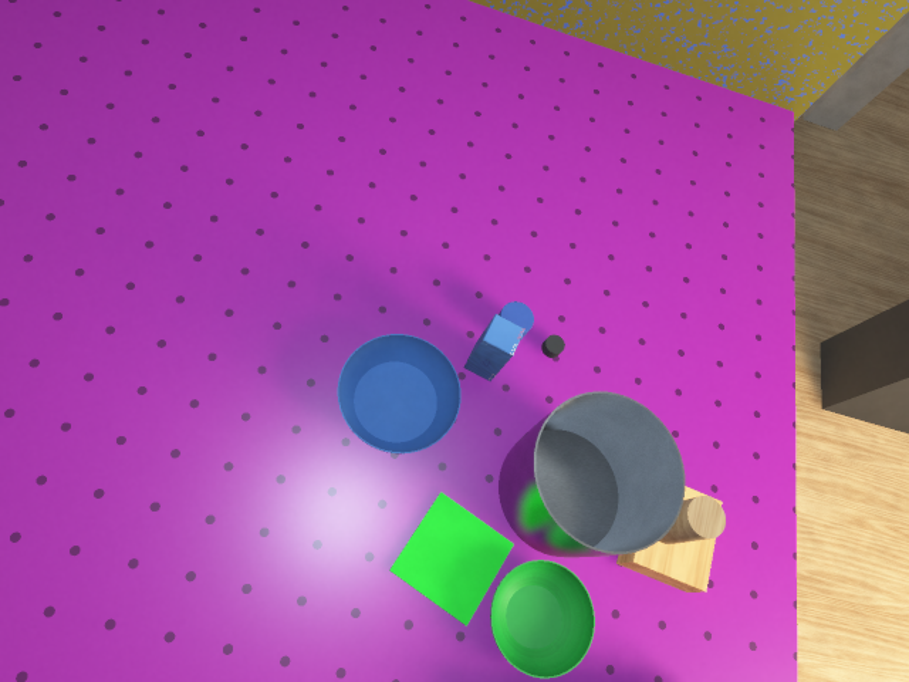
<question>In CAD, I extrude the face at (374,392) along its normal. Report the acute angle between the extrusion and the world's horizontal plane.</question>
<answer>90°</answer>
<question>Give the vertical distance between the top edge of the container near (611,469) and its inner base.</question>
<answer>0.11 m</answer>
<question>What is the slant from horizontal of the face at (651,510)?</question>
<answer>88°</answer>
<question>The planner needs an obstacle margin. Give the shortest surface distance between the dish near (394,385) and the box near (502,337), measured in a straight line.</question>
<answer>0.02 m</answer>
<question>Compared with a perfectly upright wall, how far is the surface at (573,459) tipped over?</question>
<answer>90°</answer>
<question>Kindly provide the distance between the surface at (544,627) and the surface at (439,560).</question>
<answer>0.11 m</answer>
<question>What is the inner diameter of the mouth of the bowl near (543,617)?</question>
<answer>0.09 m</answer>
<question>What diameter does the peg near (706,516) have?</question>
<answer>0.03 m</answer>
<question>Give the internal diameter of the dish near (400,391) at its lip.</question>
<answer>0.11 m</answer>
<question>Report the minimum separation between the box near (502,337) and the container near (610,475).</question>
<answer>0.06 m</answer>
